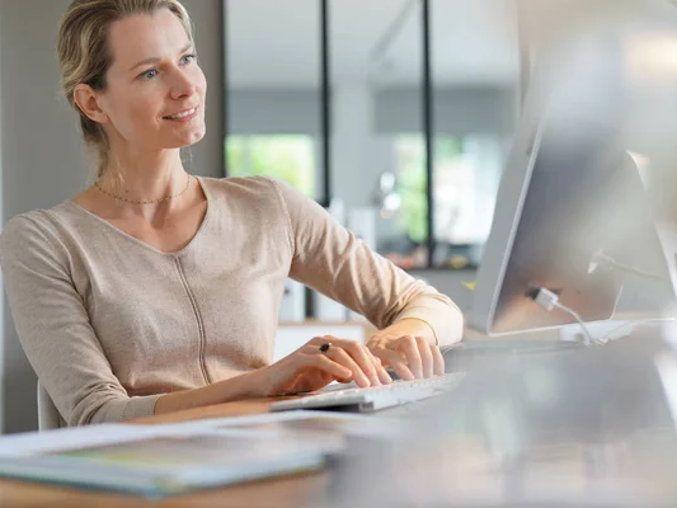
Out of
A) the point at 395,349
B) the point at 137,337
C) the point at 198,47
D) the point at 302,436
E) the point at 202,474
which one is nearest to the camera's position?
the point at 202,474

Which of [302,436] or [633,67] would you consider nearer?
[302,436]

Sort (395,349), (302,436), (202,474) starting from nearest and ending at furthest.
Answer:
(202,474) → (302,436) → (395,349)

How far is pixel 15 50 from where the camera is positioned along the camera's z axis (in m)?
3.79

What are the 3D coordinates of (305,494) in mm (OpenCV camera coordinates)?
(-17, 121, 509)

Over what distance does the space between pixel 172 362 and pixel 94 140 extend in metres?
0.50

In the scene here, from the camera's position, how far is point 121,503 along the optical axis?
49cm

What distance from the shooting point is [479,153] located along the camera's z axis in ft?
20.7

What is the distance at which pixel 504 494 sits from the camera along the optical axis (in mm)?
404

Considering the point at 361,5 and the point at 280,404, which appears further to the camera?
the point at 361,5

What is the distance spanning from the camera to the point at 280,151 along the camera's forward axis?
482cm

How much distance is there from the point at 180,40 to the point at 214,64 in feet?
7.39

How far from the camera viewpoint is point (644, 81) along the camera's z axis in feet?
3.11

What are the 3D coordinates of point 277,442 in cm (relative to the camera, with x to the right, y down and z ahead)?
(-4, 12, 66)

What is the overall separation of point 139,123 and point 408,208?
306 centimetres

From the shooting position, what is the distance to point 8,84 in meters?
3.79

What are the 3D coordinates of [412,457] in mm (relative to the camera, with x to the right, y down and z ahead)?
(29, 79, 394)

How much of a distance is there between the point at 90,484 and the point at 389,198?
4.20 meters

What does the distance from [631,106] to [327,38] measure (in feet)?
11.2

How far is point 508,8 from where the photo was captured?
0.90ft

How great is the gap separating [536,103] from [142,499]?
0.66m

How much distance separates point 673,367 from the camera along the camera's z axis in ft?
2.65
